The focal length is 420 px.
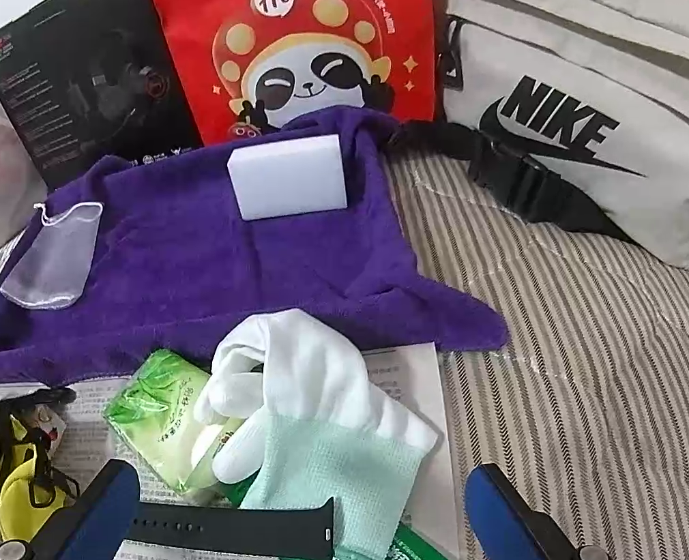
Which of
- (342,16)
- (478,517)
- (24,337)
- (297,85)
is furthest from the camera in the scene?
(297,85)

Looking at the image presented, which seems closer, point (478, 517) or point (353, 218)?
point (478, 517)

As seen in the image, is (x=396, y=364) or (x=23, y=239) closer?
(x=396, y=364)

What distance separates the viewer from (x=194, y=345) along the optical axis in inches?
8.50

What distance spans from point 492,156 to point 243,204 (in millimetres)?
195

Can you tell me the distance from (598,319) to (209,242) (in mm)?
277

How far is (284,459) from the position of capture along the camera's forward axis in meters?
0.164

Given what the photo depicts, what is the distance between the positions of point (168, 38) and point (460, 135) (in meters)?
0.273

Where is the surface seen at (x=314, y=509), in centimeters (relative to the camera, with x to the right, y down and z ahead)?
(-1.1, 9.6, 15.7)

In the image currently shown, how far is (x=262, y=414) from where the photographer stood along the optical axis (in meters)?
0.165

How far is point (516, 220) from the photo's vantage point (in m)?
0.302

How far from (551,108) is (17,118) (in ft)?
1.669

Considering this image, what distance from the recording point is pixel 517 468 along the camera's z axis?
0.174 m

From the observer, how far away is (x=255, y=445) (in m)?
0.163

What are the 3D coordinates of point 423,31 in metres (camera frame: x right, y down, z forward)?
(0.071, -0.214, 0.309)

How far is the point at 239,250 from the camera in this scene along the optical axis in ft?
0.952

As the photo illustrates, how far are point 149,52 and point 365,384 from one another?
1.151ft

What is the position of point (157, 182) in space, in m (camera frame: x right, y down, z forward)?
(-0.169, -0.096, 0.356)

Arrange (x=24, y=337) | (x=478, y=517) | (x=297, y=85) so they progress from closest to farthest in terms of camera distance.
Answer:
(x=478, y=517) < (x=24, y=337) < (x=297, y=85)

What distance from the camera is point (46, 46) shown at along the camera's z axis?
0.286 meters

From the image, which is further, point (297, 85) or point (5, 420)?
point (297, 85)

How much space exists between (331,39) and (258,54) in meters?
0.064

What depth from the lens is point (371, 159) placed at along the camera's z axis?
1.004 feet
